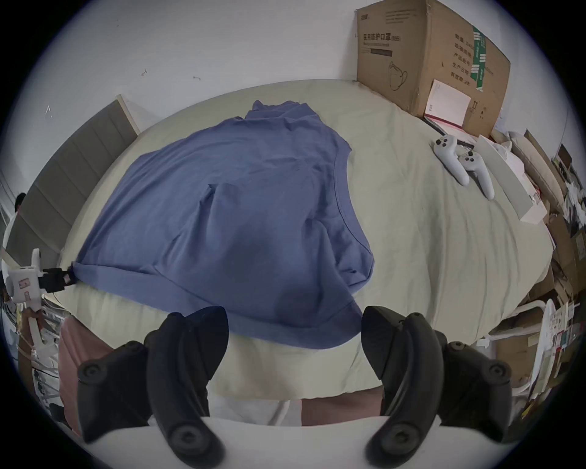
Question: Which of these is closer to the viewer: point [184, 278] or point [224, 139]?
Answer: Point [184, 278].

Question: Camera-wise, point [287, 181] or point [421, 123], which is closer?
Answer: Point [287, 181].

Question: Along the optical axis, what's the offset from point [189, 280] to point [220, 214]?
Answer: 1.4 inches.

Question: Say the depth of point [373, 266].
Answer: 6.5 inches.

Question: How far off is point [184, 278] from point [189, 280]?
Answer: 0.4 inches.

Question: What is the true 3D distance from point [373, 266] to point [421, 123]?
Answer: 20.8 inches.

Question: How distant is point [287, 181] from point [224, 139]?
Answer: 9.1 inches.

